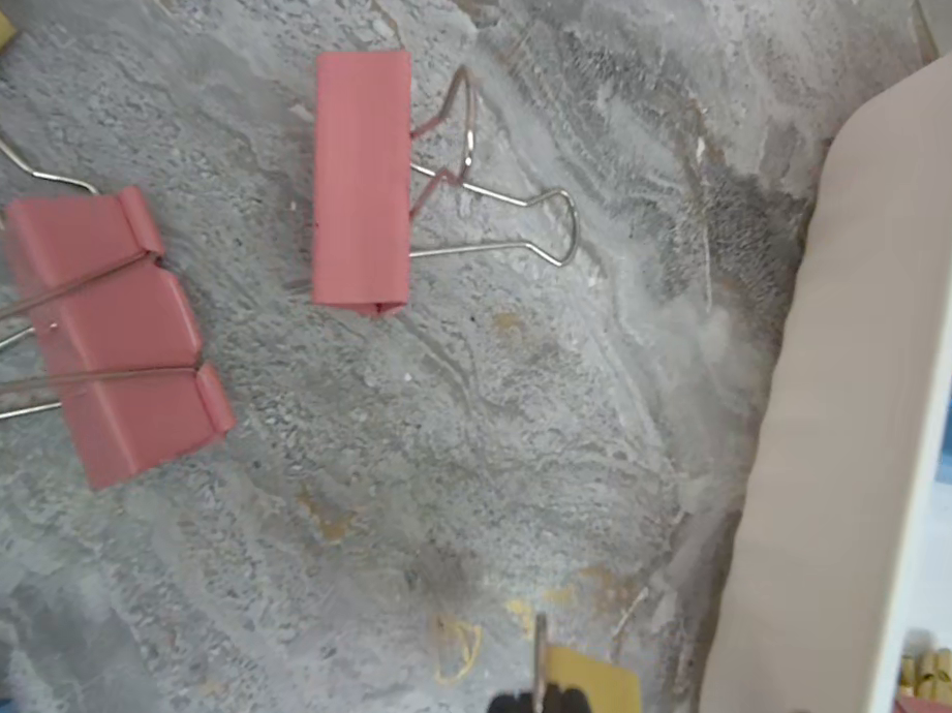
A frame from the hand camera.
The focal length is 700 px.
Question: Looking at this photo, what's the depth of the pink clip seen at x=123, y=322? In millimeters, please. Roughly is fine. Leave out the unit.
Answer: 131

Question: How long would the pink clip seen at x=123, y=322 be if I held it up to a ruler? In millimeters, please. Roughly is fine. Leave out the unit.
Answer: 49

